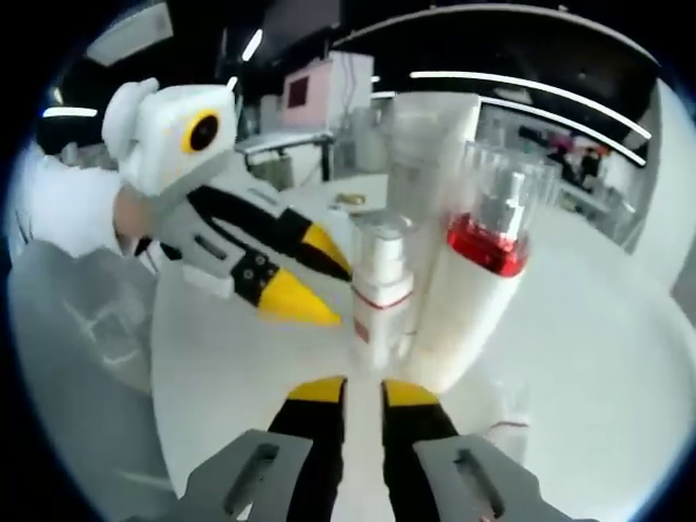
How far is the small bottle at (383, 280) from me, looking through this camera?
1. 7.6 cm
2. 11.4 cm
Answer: 2
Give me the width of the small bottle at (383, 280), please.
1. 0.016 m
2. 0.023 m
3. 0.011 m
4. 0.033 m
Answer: 4
